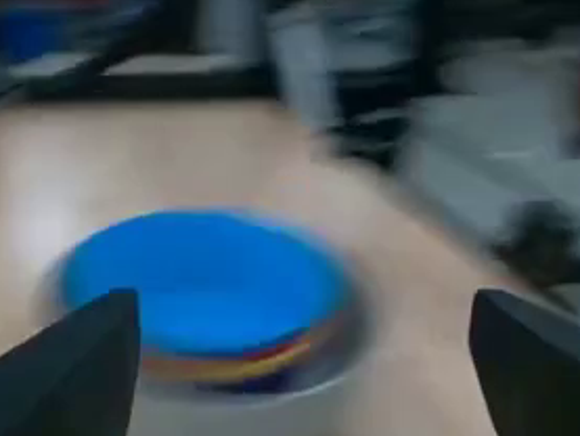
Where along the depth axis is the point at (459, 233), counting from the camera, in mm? It's 556 mm away.
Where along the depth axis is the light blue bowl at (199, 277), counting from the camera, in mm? It's 353 mm away.
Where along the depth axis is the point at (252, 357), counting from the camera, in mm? It's 265 mm away.
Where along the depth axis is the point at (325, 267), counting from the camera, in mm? It's 321 mm away.
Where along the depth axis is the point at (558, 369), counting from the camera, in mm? It's 84 mm away.
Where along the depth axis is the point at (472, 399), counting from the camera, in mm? It's 368 mm away.
